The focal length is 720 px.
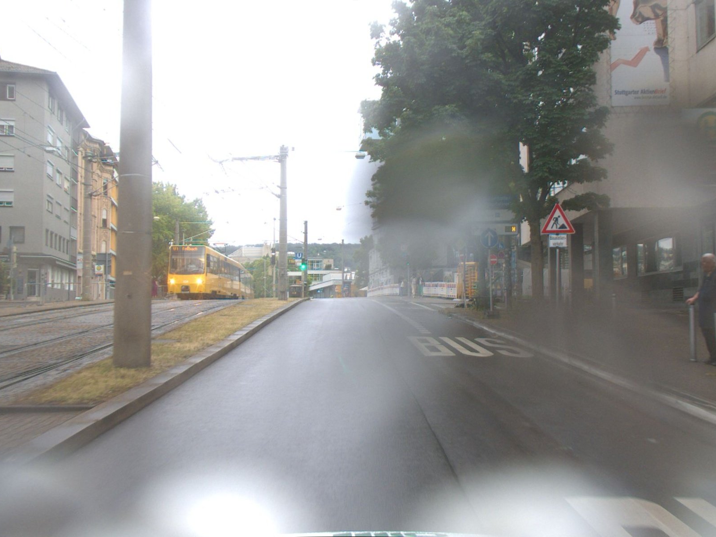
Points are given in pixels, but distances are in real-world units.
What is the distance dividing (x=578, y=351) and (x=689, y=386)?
12.7 feet

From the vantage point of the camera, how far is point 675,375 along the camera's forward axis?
9.15 m

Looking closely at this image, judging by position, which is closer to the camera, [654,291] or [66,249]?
[654,291]

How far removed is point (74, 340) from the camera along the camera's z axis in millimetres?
14323

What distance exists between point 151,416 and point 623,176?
1896 centimetres

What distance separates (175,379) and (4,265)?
47.5 meters

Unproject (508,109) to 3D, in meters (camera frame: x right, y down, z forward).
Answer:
(4.01, -4.04, 19.32)

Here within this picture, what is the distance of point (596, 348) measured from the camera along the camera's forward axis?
1210cm

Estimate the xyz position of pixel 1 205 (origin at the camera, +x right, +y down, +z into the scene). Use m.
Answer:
(-27.92, -4.68, 56.29)

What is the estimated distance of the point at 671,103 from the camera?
74.2 feet

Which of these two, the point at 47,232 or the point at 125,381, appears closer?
the point at 125,381

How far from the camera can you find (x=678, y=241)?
24.5m

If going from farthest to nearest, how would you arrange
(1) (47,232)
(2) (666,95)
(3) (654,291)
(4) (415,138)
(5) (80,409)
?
(1) (47,232)
(3) (654,291)
(2) (666,95)
(4) (415,138)
(5) (80,409)

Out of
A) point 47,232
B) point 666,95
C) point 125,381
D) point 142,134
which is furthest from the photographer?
point 47,232

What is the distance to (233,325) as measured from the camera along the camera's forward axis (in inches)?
661

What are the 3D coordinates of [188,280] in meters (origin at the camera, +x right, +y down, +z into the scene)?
(-11.01, 0.72, 46.77)

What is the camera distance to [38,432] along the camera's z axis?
19.7 feet

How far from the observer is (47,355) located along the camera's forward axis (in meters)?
11.9

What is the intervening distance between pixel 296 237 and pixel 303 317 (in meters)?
44.0

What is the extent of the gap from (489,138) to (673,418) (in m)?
13.8

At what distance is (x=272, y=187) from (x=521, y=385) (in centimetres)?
3023

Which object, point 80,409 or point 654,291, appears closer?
point 80,409

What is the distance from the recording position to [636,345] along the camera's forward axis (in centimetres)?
1245
